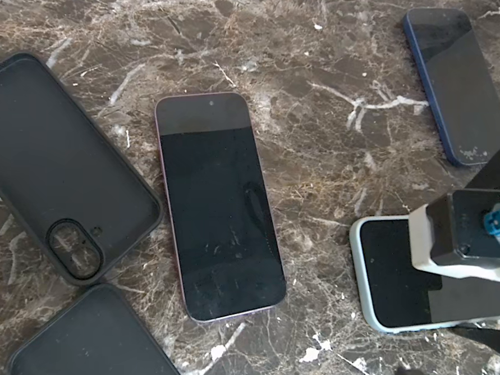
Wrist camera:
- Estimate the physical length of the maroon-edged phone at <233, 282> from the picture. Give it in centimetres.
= 14.6
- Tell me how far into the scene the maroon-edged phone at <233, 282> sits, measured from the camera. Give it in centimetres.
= 24.6
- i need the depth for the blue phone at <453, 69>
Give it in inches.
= 13.5
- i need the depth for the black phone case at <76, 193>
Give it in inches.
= 9.7
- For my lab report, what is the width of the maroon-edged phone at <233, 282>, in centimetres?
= 6.9
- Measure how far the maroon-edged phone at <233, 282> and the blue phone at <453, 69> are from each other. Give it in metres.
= 0.278
